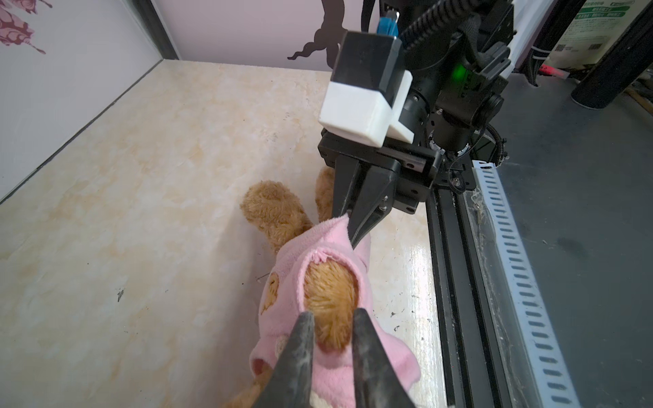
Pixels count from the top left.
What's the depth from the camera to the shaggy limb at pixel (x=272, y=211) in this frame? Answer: Approximately 25.2 cm
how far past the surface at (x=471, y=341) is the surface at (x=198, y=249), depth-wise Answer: Approximately 6.4 cm
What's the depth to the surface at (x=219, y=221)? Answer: Approximately 36.0 cm
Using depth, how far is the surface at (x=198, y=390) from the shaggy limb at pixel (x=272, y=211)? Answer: Approximately 19.6 cm
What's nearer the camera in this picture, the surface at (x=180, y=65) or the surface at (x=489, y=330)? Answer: The surface at (x=489, y=330)
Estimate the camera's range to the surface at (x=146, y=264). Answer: Approximately 32.2 cm
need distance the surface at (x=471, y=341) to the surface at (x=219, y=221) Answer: Approximately 37.4 cm
